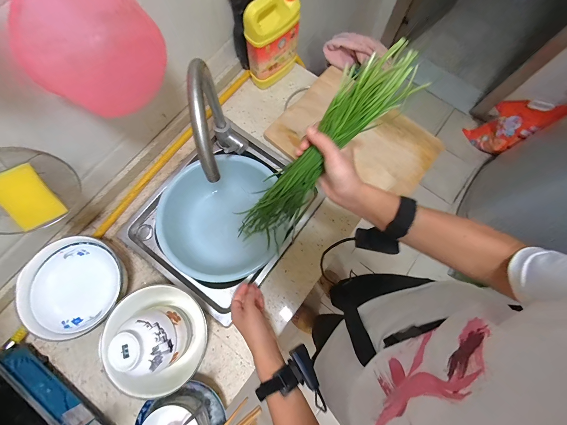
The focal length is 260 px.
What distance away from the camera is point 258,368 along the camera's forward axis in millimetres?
426

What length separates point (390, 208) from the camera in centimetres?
38.0

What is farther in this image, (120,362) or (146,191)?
(146,191)

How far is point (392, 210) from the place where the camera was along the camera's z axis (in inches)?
14.92

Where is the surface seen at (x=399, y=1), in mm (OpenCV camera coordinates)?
(713, -1300, 1624)

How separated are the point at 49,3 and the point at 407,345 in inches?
23.90

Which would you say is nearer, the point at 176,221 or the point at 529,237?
the point at 176,221

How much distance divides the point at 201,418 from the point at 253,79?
81.0 cm

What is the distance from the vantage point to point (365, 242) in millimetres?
441

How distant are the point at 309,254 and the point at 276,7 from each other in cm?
57.4

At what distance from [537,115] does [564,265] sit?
4.729ft

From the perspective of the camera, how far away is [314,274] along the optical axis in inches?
25.22

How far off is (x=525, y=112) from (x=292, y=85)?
1.275m

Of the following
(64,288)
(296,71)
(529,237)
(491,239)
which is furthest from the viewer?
(529,237)

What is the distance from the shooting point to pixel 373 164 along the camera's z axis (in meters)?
0.691

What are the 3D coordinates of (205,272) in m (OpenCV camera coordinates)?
(-0.187, 0.143, 0.631)

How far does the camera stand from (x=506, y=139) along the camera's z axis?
1.407 metres

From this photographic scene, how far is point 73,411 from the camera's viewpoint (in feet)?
1.666

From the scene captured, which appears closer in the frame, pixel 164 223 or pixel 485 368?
pixel 485 368

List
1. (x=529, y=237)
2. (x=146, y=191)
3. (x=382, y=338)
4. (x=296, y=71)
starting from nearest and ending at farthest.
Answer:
(x=382, y=338) → (x=146, y=191) → (x=296, y=71) → (x=529, y=237)

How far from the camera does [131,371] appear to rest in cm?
46.2

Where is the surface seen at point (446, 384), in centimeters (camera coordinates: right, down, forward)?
(14.9, 15.6, 24.1)

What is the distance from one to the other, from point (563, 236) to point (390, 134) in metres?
1.007
